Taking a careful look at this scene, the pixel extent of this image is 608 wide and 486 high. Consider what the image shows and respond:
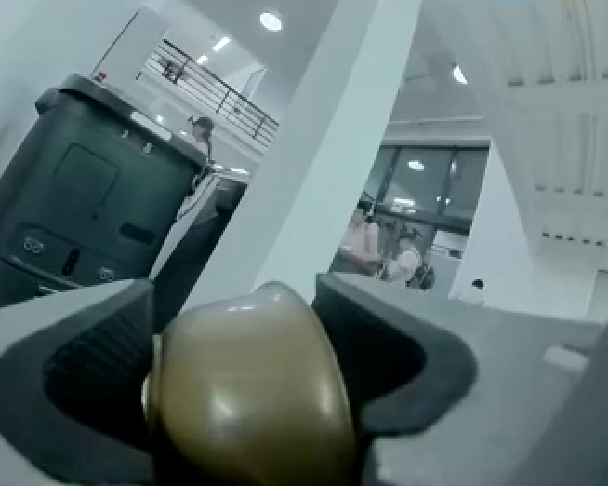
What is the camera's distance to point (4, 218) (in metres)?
0.509

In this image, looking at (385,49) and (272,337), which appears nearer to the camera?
(272,337)

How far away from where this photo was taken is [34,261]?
576 millimetres

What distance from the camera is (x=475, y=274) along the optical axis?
5180mm

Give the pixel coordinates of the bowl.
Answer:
(250, 423)

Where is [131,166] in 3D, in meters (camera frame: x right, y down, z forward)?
(-0.485, -0.193, 0.674)

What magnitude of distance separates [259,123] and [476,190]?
454.5 cm

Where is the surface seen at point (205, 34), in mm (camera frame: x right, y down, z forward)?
(-1801, -3970, 4159)

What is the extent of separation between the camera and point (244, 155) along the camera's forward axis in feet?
17.003

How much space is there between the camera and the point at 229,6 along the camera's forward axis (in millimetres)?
3889

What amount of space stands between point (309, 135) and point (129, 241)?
61.9 centimetres

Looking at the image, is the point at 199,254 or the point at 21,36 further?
the point at 199,254

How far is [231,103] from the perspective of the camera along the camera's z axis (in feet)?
15.982

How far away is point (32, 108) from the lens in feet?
2.262

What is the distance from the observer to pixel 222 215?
1.159 metres

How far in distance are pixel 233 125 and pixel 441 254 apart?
475.0 centimetres

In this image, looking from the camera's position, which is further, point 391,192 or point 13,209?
point 391,192

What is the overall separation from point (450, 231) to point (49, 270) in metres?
6.124
